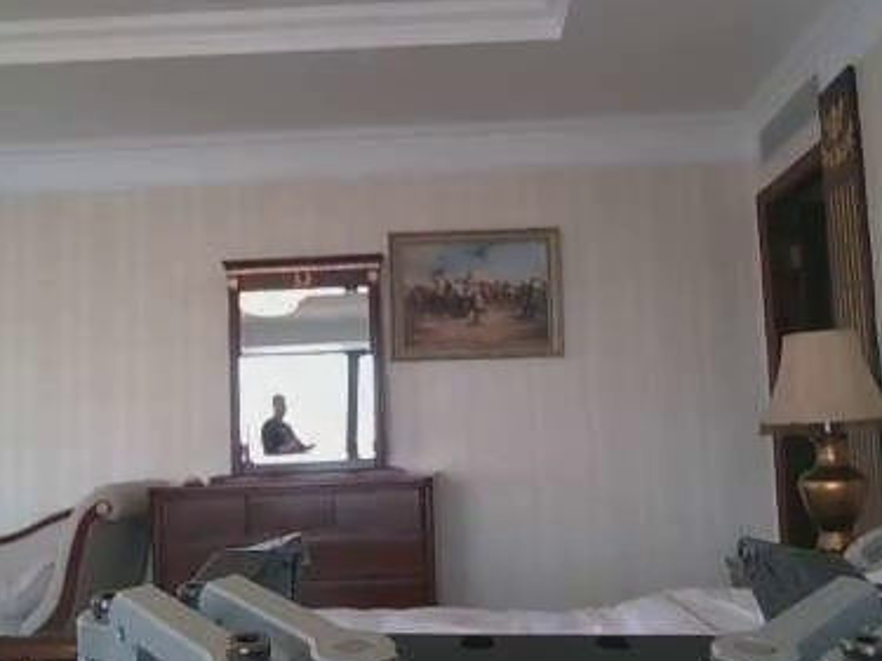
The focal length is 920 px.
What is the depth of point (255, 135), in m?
4.321
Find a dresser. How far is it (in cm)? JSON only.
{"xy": [365, 523], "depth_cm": 372.7}
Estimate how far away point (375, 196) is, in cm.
433.8
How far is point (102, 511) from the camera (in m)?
3.466
